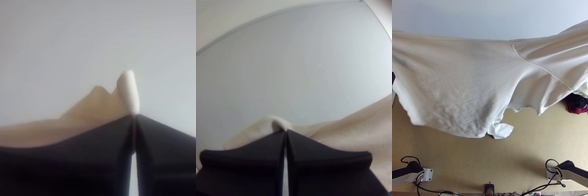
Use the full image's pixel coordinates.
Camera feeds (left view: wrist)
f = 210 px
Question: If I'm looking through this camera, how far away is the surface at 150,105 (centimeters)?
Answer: 68.1cm

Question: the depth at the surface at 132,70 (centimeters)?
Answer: 70.9cm

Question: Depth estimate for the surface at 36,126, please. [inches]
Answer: 30.1in

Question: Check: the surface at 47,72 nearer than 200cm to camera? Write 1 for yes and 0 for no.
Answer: 1

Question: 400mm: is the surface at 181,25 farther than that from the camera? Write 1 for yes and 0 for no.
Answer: 1

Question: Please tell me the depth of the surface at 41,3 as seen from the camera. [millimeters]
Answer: 859mm

